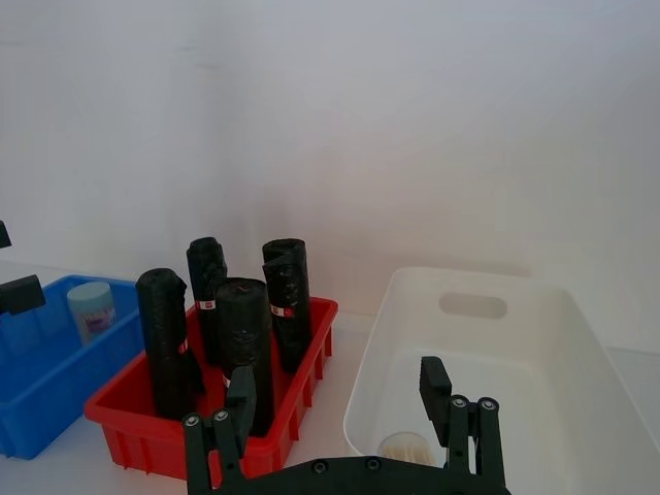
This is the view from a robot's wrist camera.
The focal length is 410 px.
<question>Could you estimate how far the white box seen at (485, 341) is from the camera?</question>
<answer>0.500 meters</answer>
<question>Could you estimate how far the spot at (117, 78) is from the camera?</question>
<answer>0.585 meters</answer>
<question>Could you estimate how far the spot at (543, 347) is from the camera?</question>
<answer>0.465 meters</answer>
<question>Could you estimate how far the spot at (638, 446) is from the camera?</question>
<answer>0.271 meters</answer>
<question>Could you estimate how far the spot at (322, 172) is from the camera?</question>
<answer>0.555 meters</answer>
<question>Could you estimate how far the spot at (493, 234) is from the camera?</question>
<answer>0.519 meters</answer>
